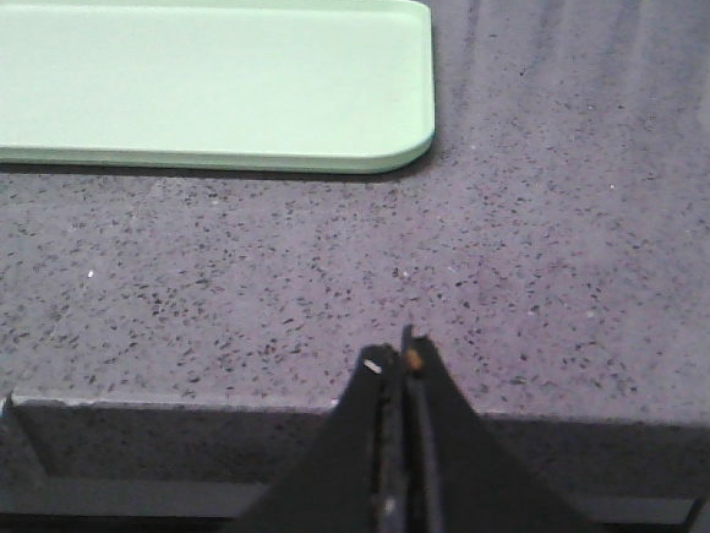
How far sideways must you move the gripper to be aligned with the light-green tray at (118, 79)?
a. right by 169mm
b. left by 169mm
b
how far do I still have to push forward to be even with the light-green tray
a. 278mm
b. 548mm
a
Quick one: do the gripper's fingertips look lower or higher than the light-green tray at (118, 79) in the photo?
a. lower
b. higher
a
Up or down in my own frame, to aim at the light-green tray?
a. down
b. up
b
